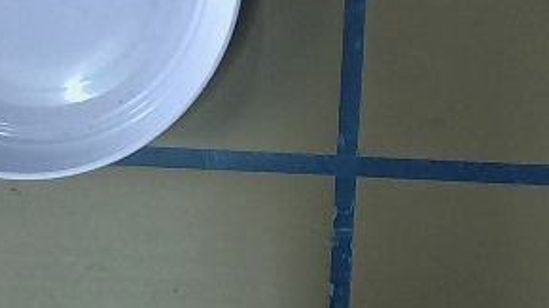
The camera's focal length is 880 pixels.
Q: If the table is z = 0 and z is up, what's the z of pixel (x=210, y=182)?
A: 0.0 inches
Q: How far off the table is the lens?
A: 16.4 inches
